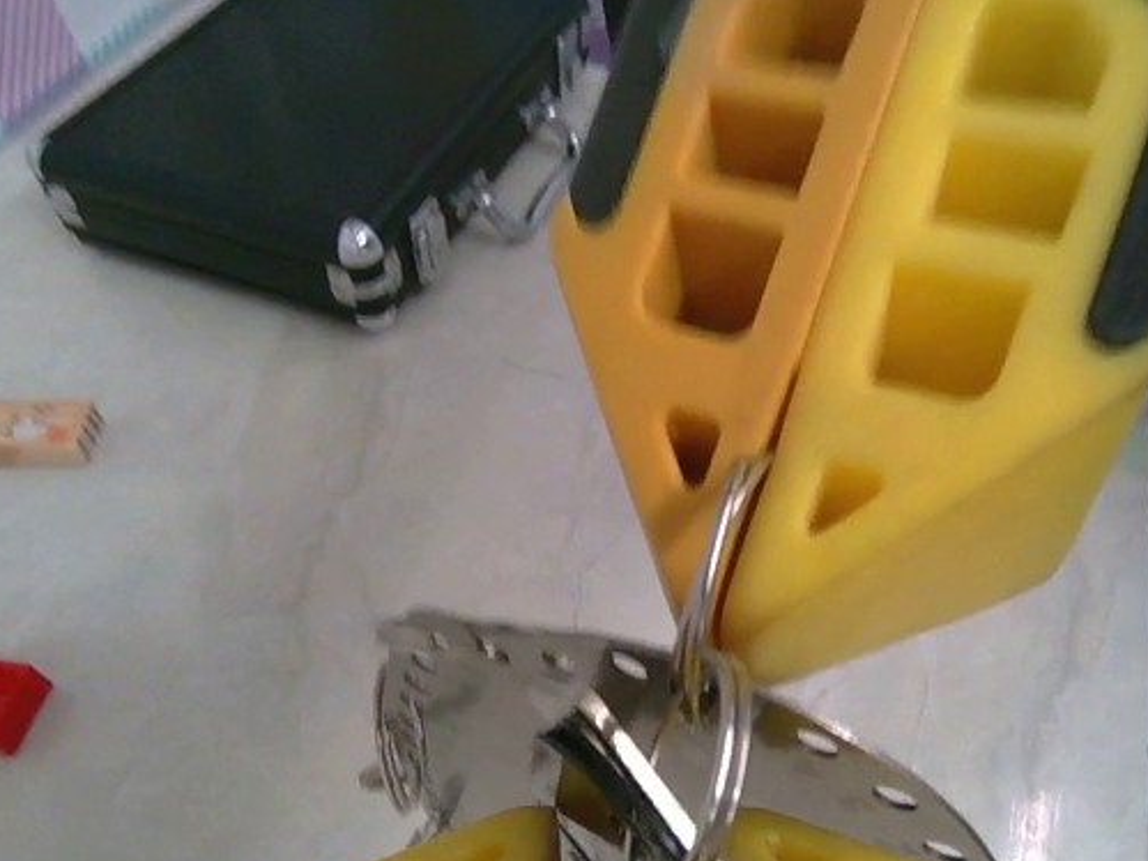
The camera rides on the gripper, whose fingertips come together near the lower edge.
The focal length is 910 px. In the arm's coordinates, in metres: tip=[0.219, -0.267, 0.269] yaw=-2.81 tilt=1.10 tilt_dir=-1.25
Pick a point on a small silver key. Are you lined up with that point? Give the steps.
Small silver key: pixel (599, 767)
Going straight down, the gripper lands at: (636, 858)
Gap right in the image ≈ -0.003 m
Gap up in the image ≈ 0.003 m
Image right, in the arm's axes = (cos(yaw), sin(yaw)) = (cos(-2.81), sin(-2.81)) = (-0.946, -0.326)
Image up, in the arm's axes = (-sin(yaw), cos(yaw)) = (0.326, -0.946)
Move = gap right × image right + gap up × image up = -0.003 × (-0.946, -0.326) + 0.003 × (0.326, -0.946) = (0.004, -0.002) m
New position = tip + move = (0.219, -0.267) + (0.004, -0.002) = (0.223, -0.269) m
Distance to move = √(0.004² + (-0.002)²) = 0.004 m
Lined up (within 0.02 m)? 0.004 < 0.02, so yes
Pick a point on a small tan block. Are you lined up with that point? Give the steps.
Small tan block: pixel (28, 433)
Going straight down, the gripper lands at: (636, 858)
Gap right in the image ≈ -0.279 m
Gap up in the image ≈ 0.260 m
Image right, in the arm's axes = (cos(yaw), sin(yaw)) = (cos(-2.81), sin(-2.81)) = (-0.946, -0.326)
Image up, in the arm's axes = (-sin(yaw), cos(yaw)) = (0.326, -0.946)
Move = gap right × image right + gap up × image up = -0.279 × (-0.946, -0.326) + 0.260 × (0.326, -0.946) = (0.349, -0.155) m
New position = tip + move = (0.219, -0.267) + (0.349, -0.155) = (0.568, -0.422) m
Distance to move = √(0.349² + (-0.155)²) = 0.382 m
Lined up (within 0.02 m)? 0.382 ≥ 0.02, so no
